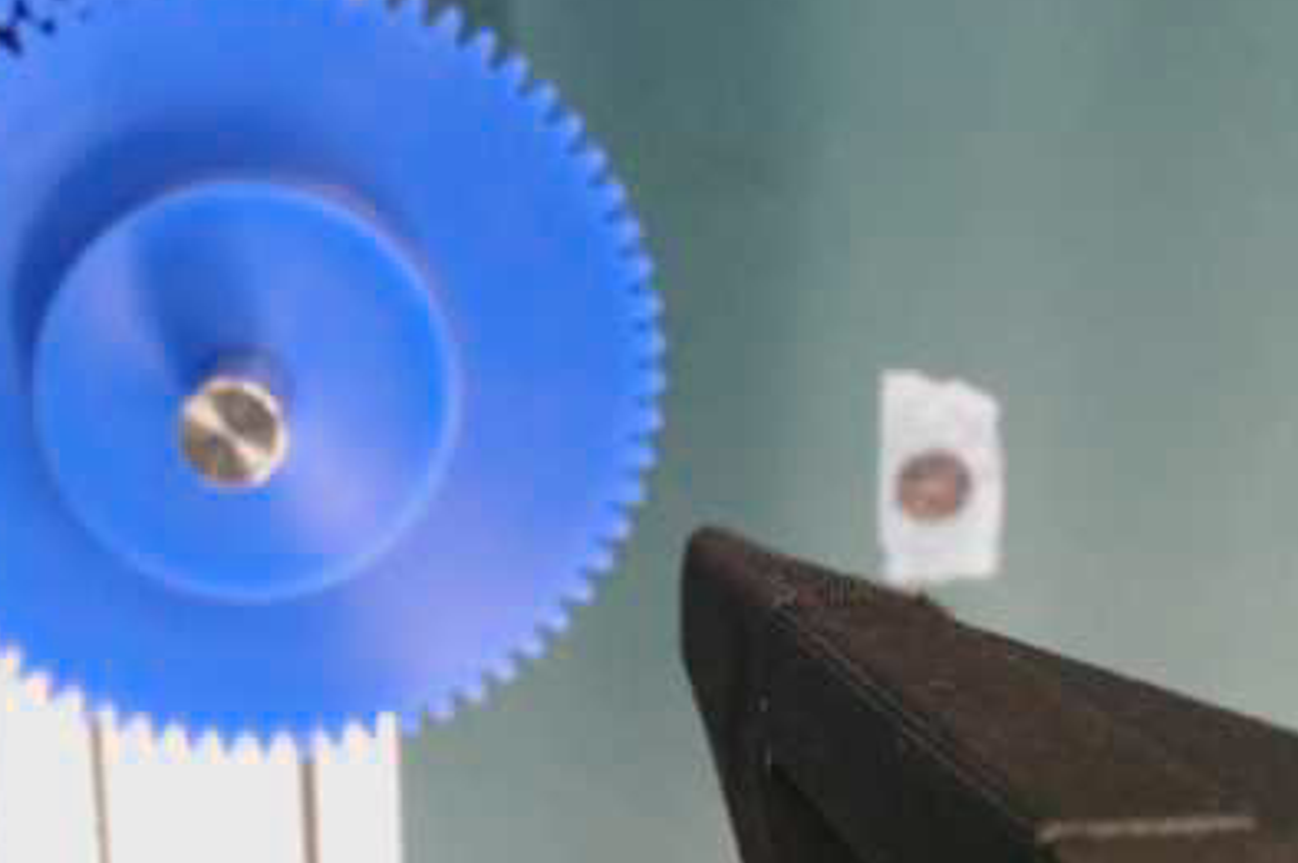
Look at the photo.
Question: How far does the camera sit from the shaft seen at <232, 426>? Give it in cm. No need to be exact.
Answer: About 23 cm.

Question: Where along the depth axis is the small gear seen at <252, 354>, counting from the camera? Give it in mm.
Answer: About 248 mm.

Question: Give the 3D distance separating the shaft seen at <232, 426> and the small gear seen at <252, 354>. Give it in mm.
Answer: About 17 mm.

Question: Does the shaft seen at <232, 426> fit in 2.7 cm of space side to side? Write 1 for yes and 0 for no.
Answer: 1

